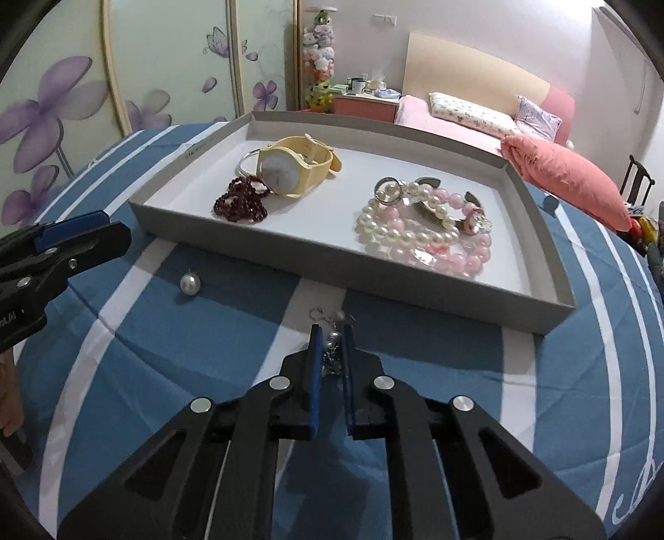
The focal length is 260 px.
| depth of the surface at 145,177 (centimetres) | 24 |
| nearer the camera, the surface at 455,318 or the surface at 491,99 | surface at 455,318 |
| the surface at 216,258 depth (centimetres) | 16 |
| Euclidean the surface at 455,318–the surface at 520,247 (centimetres) | 11 |
| camera-to-surface at 329,374 distance (centimetres) | 11 |
| the surface at 520,247 depth value (centimetres) | 17 |
| the surface at 379,261 z distance from camera (centimetres) | 12 |
